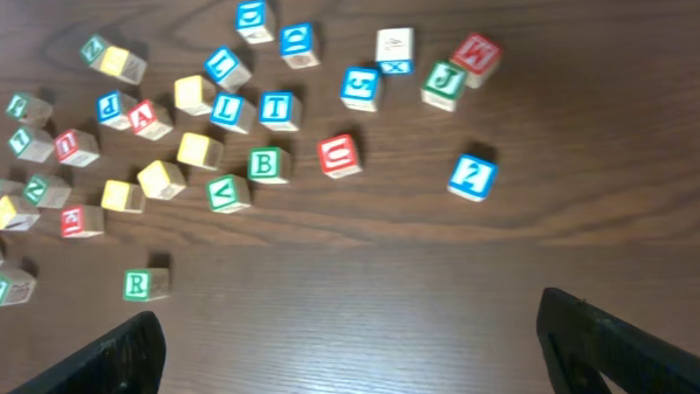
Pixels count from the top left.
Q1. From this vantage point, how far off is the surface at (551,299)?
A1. Around 9.1 cm

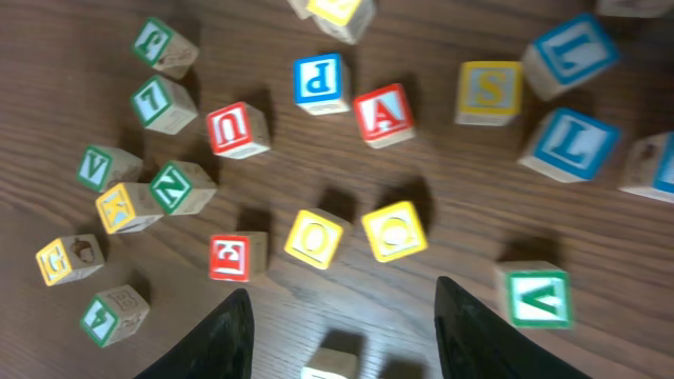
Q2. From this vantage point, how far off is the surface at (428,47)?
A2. Around 22.9 cm

